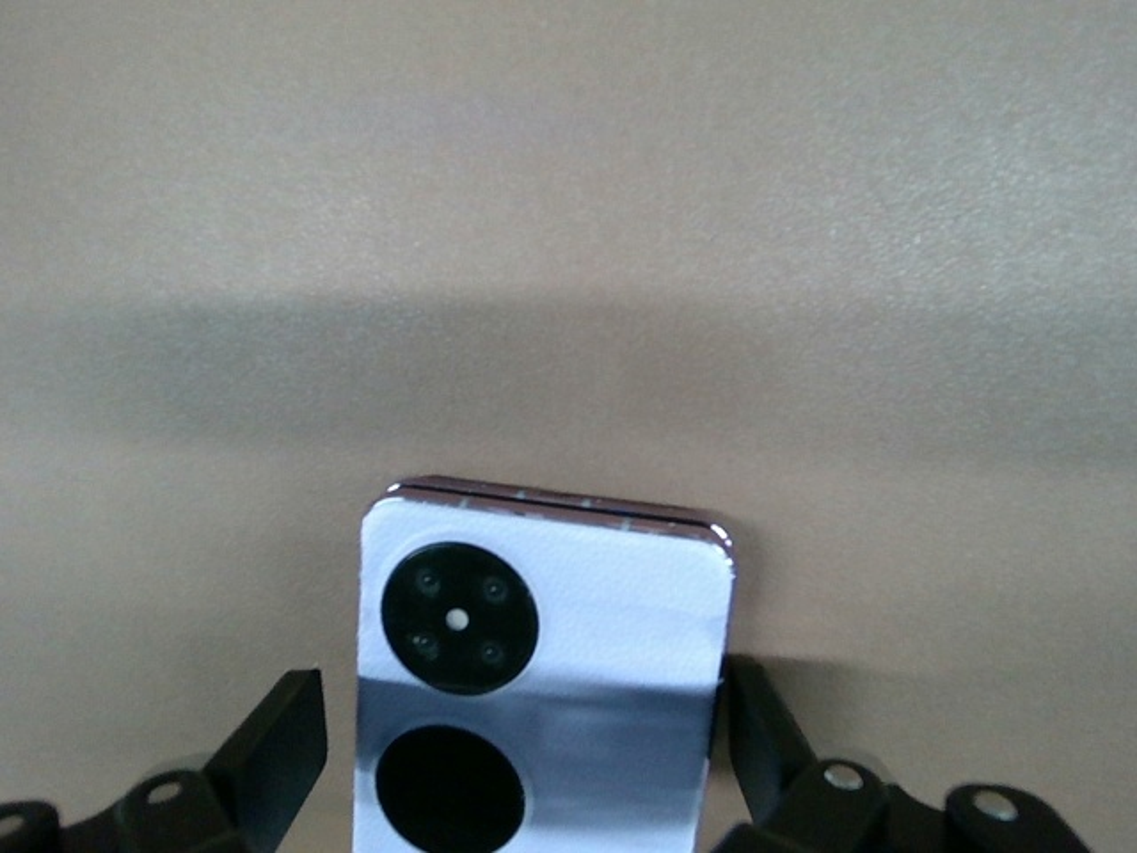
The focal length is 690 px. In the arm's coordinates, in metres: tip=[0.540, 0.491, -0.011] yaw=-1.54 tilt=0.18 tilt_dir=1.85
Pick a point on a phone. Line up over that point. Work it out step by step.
Phone: pixel (542, 629)
Spot straight below the gripper: (527, 679)
Offset right in the picture ≈ 0.010 m
Offset up in the picture ≈ 0.027 m
Picture right, in the arm's axes = (cos(yaw), sin(yaw)) = (cos(-1.54), sin(-1.54)) = (0.031, -1.000)
Picture up, in the arm's axes = (-sin(yaw), cos(yaw)) = (1.000, 0.031)
Move = offset right × picture right + offset up × picture up = 0.010 × (0.031, -1.000) + 0.027 × (1.000, 0.031) = (0.027, -0.009) m
Target = tip + move = (0.540, 0.491) + (0.027, -0.009) = (0.567, 0.482) m
Length of the move = √(0.027² + (-0.009)²) = 0.028 m
Lined up to begin with (within 0.02 m)? 0.028 ≥ 0.02, so no
